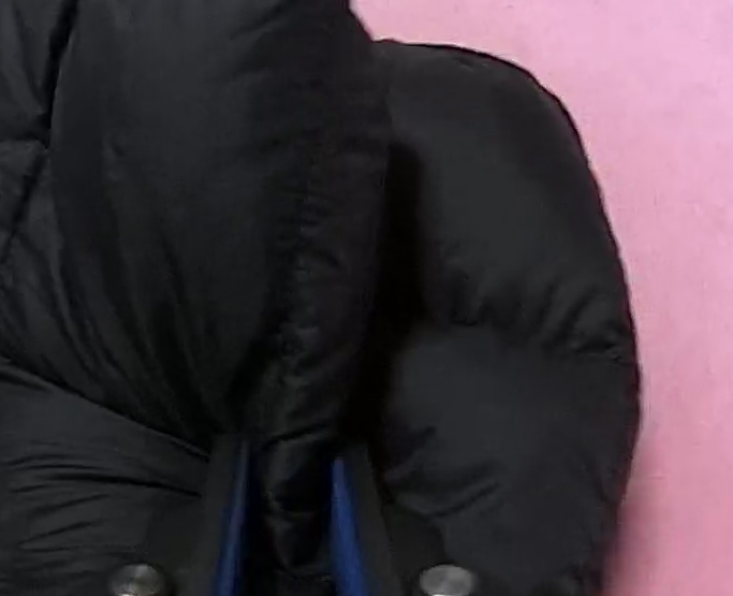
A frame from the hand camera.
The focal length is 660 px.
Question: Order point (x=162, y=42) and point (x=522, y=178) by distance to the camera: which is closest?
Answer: Point (x=162, y=42).

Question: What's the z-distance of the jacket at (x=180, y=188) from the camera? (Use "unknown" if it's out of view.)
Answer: ~11.8 cm.

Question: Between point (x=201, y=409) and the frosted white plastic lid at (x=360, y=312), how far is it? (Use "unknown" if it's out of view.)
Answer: unknown

